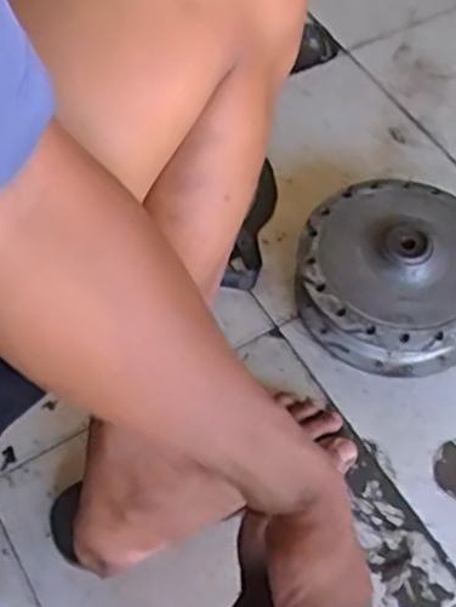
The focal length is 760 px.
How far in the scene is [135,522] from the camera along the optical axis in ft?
1.819

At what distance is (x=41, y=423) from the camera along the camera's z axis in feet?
2.289

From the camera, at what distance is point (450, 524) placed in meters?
0.637

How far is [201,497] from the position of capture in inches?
22.15

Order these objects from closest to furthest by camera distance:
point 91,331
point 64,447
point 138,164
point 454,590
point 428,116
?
point 91,331, point 138,164, point 454,590, point 64,447, point 428,116

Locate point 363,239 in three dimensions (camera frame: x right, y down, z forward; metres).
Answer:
(0.129, -0.061, 0.712)

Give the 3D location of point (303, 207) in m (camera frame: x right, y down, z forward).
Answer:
(0.083, -0.104, 0.819)

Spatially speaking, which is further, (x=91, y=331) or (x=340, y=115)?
(x=340, y=115)

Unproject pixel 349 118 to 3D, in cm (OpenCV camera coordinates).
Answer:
(14.6, -22.2, 89.7)

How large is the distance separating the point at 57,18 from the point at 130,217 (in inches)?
4.05

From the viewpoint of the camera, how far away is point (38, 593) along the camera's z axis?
2.040 ft

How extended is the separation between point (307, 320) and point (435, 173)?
0.841 ft

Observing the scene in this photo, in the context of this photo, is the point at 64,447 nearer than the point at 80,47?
No

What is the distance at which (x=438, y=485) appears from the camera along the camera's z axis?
65.8 centimetres

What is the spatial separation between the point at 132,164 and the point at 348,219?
0.365 m

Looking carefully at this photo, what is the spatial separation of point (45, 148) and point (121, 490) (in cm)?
28.7

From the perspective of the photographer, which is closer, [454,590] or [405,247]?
[454,590]

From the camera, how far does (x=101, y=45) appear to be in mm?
379

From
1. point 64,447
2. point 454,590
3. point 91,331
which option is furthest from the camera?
point 64,447

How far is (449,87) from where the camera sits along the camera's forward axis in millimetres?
911

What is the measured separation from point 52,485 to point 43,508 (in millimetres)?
21

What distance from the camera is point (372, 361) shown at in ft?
2.321

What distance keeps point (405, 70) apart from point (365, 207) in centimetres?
28.1
